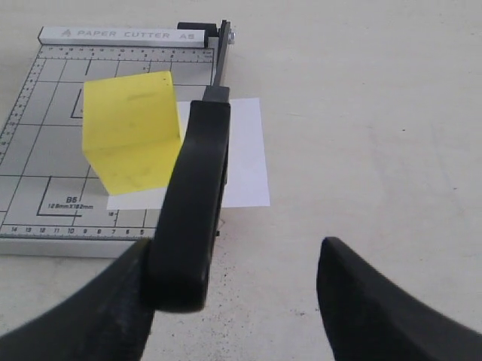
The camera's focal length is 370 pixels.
need width of the paper seen at (131, 131)
roughly 6.1 centimeters
Please report the distance between the lens and the paper seen at (131, 131).
roughly 23.8 centimeters
